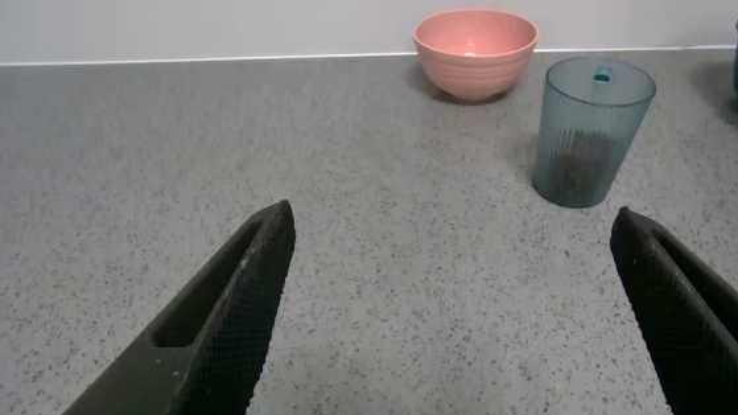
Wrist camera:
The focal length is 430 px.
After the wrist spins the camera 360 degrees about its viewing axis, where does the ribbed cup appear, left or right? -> Right.
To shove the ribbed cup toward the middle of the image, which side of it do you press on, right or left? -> Right.
